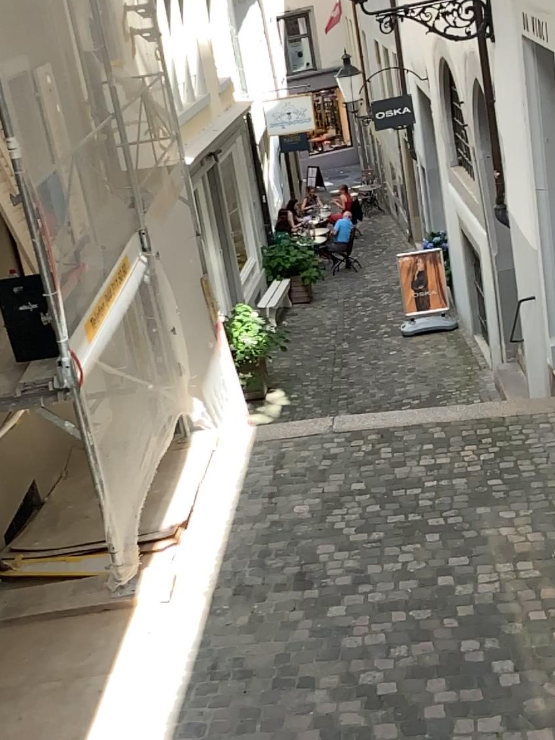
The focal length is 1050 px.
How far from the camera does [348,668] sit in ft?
14.6

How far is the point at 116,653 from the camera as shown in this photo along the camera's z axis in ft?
15.9

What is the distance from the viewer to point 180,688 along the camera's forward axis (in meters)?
4.48

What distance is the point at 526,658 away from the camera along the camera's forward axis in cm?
429

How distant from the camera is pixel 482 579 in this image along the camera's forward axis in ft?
16.4

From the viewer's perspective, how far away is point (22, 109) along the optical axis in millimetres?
4794
